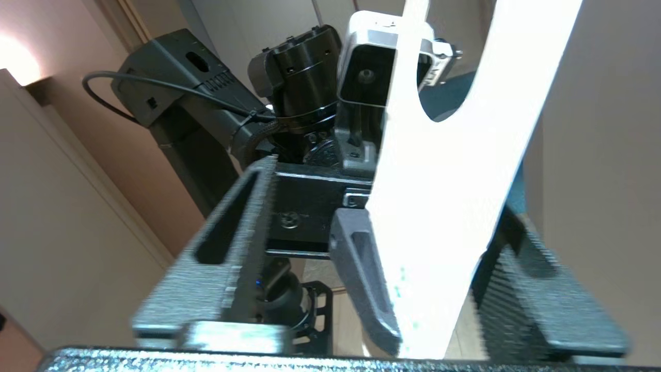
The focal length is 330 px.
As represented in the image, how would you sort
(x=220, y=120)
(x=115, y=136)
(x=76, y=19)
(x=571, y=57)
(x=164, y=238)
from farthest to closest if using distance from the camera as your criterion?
(x=164, y=238)
(x=115, y=136)
(x=76, y=19)
(x=571, y=57)
(x=220, y=120)

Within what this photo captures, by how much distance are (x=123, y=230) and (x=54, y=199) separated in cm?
20.3

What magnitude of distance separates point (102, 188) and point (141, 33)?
1.534 ft

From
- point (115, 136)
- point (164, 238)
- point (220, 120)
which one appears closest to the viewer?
point (220, 120)

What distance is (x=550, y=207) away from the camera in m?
0.864

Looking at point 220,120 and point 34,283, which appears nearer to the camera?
point 220,120

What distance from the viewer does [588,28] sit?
515 mm

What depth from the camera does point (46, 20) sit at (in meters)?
0.791

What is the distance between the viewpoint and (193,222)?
1.098 meters

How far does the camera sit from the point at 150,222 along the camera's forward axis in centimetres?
111.0

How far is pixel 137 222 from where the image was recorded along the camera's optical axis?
42.17 inches

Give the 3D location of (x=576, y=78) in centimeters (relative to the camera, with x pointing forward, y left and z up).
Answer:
(57.9, -43.3, 18.8)

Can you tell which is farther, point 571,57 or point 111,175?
point 111,175

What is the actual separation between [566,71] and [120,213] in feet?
3.901

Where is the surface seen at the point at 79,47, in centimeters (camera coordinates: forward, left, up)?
(81.6, 61.3, 34.0)

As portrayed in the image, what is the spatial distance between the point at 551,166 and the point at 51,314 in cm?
126.7

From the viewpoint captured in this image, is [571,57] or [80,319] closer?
[571,57]

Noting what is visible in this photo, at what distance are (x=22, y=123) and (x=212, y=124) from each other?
0.859m

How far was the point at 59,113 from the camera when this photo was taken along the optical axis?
0.922 meters

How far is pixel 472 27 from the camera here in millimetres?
2644

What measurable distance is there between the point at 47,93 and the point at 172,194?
41.0cm

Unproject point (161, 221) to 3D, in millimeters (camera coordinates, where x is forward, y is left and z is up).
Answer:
(1105, 558, -117)

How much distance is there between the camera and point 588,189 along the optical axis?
0.619m
